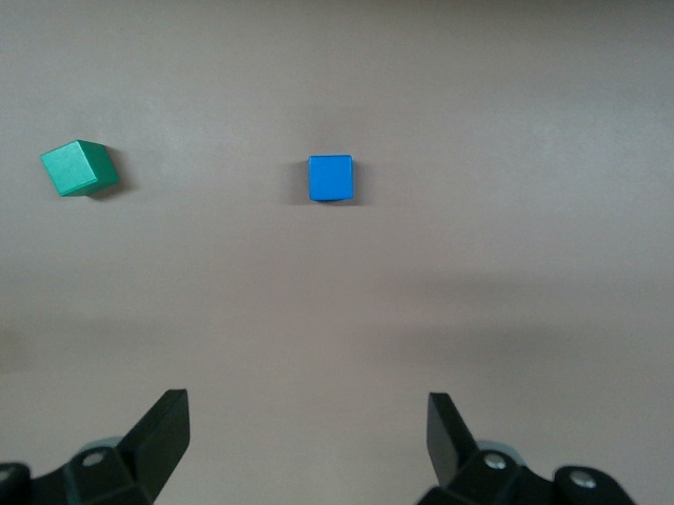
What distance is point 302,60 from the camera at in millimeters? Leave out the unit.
490
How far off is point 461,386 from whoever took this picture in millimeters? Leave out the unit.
559
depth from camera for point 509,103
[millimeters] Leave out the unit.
504
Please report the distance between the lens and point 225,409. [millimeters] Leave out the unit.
555
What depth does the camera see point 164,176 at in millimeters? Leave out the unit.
506
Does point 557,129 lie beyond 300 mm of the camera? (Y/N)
Y.
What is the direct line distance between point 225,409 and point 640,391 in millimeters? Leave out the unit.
579
